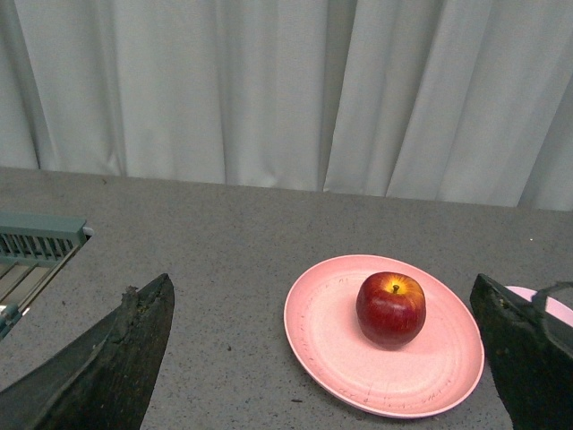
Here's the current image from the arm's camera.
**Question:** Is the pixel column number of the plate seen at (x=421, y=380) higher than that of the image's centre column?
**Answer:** yes

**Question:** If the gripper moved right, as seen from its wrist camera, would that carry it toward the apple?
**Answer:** yes

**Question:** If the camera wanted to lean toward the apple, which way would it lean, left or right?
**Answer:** right

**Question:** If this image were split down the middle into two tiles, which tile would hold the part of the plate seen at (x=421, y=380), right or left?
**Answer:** right

